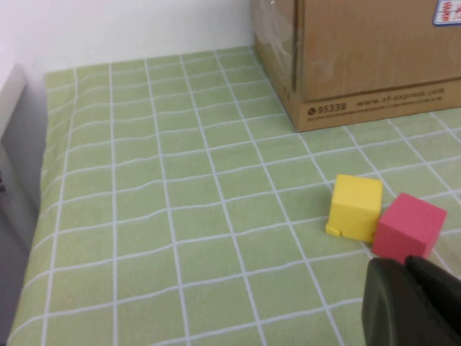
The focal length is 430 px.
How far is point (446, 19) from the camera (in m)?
0.40
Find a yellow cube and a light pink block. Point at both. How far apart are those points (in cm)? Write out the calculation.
Yellow cube: at (357, 196), depth ≈ 34.3 cm
Light pink block: at (410, 225), depth ≈ 31.5 cm
Offset across the image ≈ 3.5 cm
Depth offset = 34.3 − 31.5 = 2.8 cm
Total distance = √(offset across the image² + depth offset²) = √(3.5² + 2.8²) = 4.5 cm
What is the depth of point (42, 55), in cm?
60.5
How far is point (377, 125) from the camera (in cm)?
46.7
